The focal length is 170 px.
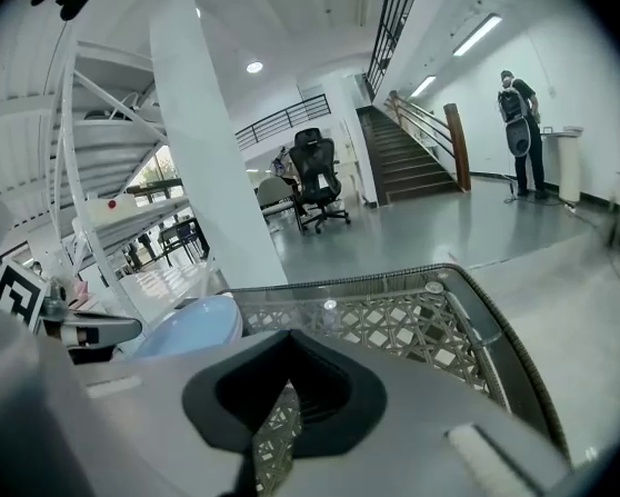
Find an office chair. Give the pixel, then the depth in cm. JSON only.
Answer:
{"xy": [316, 177], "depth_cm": 180.1}

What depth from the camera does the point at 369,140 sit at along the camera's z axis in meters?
2.012

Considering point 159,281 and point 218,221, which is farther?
point 159,281

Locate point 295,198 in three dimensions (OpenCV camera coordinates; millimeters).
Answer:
(-178, -614, 2011)

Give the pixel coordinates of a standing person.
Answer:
(537, 158)

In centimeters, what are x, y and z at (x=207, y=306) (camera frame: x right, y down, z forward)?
(-21.6, 12.3, 30.7)

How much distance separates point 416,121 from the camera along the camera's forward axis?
275.3cm

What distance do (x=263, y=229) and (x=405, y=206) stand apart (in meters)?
1.934

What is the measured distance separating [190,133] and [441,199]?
8.558 ft

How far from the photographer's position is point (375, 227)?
170.1 cm

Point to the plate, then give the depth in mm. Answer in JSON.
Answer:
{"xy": [186, 327], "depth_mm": 229}

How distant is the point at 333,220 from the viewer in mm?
2291

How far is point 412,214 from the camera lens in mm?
1729

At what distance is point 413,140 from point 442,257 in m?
3.274

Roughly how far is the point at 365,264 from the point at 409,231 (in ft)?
1.998

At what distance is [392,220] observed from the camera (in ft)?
5.654

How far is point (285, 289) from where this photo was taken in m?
0.390

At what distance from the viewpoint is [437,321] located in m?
0.204

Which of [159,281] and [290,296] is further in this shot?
[159,281]

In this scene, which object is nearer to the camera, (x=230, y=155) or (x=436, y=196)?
(x=230, y=155)
